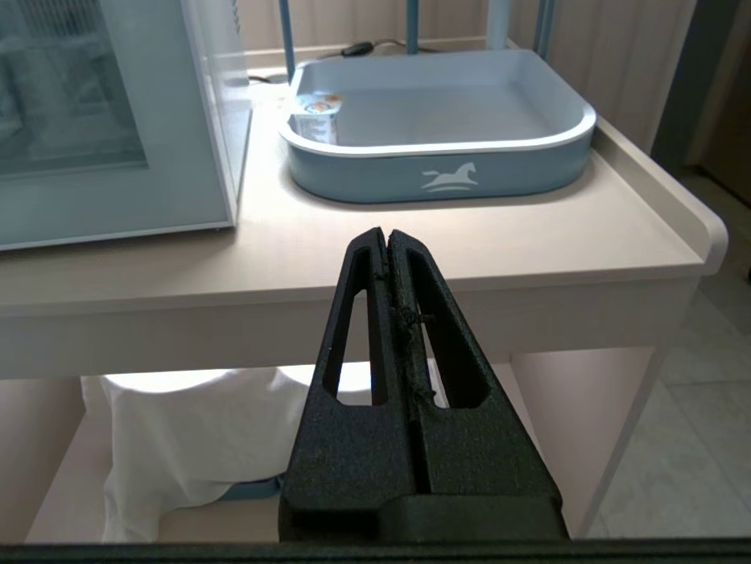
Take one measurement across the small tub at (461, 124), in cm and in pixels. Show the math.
Actual span: about 32.5 cm
Endpoints: (282, 135), (595, 117)
Span in the image = sqrt((595 - 282)^2 + (135 - 117)^2) = 314 px
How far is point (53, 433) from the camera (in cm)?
86.0
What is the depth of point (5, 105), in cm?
41.3
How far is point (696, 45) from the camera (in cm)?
192.5
